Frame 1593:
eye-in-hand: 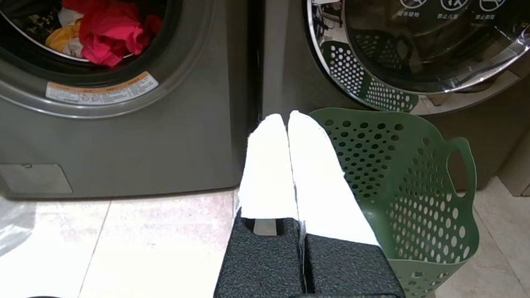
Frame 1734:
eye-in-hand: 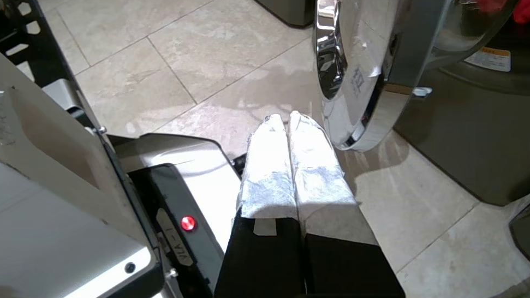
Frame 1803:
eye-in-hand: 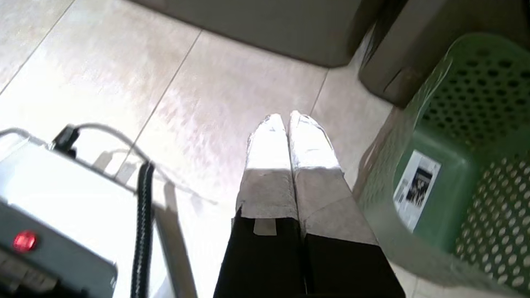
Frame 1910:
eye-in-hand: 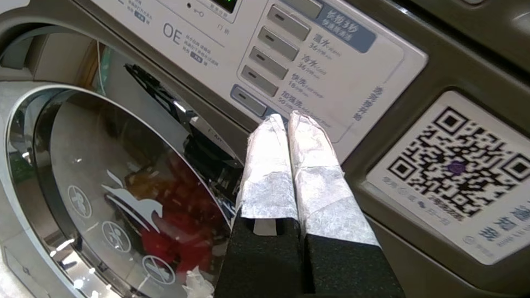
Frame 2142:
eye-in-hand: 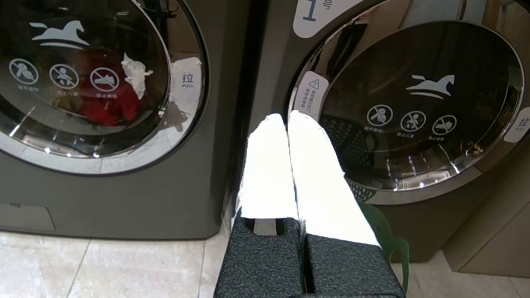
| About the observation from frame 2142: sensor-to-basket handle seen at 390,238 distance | 82 centimeters |
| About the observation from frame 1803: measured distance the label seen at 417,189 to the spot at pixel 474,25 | 37 centimeters |
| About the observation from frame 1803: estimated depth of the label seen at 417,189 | 80 centimeters |
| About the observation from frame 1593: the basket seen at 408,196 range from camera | 83 centimeters |
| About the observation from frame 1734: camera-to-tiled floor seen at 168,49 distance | 113 centimeters |
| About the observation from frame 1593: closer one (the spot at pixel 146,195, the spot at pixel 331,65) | the spot at pixel 331,65 |
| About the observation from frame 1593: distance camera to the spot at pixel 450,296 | 79 centimeters |
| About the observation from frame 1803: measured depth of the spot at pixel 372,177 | 68 centimeters |
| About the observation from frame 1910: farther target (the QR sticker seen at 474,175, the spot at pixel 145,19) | the spot at pixel 145,19 |
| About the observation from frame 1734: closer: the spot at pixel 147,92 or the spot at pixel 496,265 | the spot at pixel 496,265 |
